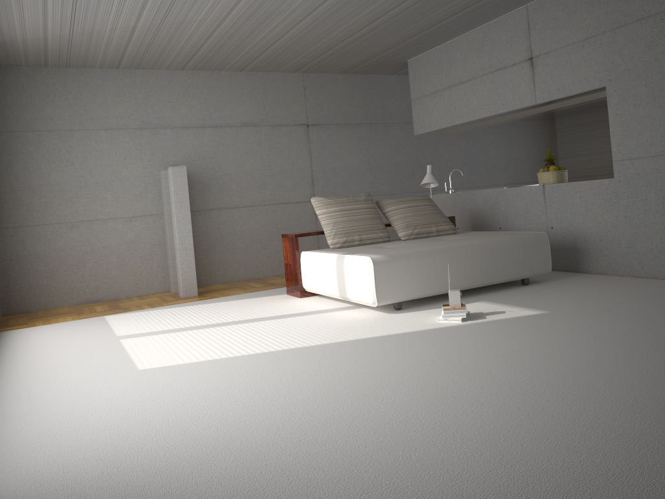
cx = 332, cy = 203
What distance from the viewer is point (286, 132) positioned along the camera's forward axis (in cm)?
900

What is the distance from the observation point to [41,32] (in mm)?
6184

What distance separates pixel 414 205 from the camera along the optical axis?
6892mm

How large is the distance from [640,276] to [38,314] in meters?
6.84

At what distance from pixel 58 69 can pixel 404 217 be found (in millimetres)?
4942

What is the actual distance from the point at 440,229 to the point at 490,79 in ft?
7.04

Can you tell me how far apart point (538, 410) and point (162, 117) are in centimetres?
685

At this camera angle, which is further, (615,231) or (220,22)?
(220,22)

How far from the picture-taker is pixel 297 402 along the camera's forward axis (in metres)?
2.98

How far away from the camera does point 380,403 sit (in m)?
2.86

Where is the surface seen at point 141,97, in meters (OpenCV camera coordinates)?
(-2.68, -1.49, 8.05)

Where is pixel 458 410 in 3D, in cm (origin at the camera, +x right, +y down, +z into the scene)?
(58, 96, 267)

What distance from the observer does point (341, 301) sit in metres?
5.96

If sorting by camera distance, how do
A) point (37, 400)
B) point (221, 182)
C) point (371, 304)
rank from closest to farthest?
point (37, 400) → point (371, 304) → point (221, 182)

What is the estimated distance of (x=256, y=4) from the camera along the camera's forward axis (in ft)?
19.5

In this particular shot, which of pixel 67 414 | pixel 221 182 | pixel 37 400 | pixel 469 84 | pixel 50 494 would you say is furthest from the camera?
pixel 221 182

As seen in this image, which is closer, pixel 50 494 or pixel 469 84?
pixel 50 494

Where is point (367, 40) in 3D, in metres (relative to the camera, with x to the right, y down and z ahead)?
(0.46, -2.17, 7.66)

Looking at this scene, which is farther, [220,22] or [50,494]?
[220,22]

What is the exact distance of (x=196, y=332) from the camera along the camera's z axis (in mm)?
5012

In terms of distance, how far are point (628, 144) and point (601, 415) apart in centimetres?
402

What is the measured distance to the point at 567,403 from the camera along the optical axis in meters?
2.63

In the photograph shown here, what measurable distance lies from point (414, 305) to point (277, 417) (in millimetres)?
2783
